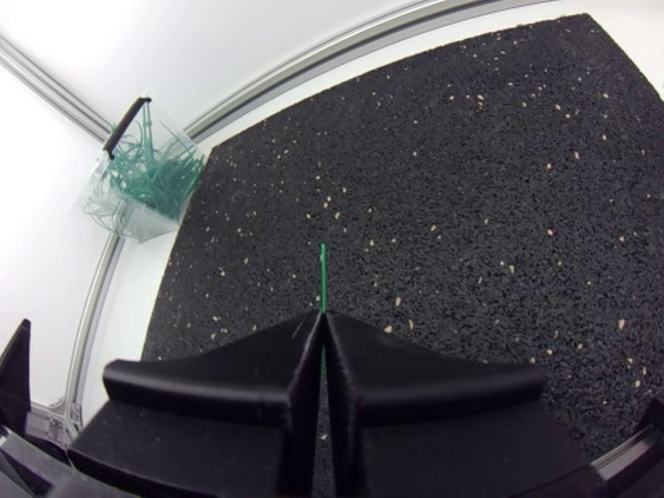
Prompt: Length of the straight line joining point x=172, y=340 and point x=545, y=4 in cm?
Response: The vector from point x=172, y=340 to point x=545, y=4 has a length of 63.7 cm.

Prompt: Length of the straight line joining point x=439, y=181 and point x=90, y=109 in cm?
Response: The vector from point x=439, y=181 to point x=90, y=109 has a length of 83.9 cm.

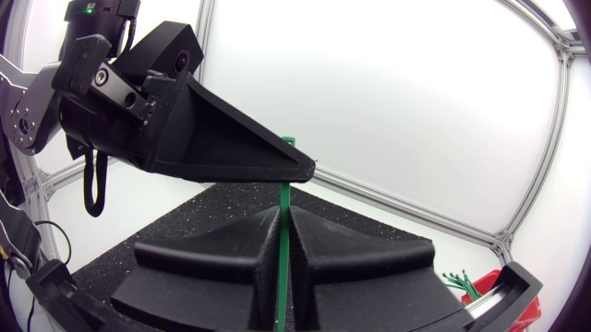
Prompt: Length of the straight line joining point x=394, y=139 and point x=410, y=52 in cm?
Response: The vector from point x=394, y=139 to point x=410, y=52 has a length of 25.4 cm.

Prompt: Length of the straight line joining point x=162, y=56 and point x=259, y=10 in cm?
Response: The vector from point x=162, y=56 to point x=259, y=10 has a length of 65.1 cm.

